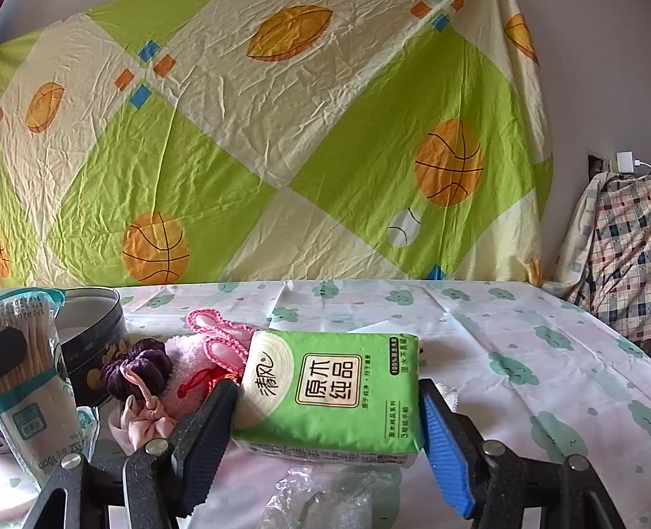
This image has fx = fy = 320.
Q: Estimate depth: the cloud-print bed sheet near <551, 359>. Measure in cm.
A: 27
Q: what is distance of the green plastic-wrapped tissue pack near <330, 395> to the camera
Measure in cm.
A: 10
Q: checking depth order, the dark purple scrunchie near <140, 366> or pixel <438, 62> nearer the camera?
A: dark purple scrunchie near <140, 366>
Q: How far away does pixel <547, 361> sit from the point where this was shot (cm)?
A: 26
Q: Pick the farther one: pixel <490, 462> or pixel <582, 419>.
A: pixel <582, 419>
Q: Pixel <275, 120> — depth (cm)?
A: 48
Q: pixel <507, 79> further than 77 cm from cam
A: no
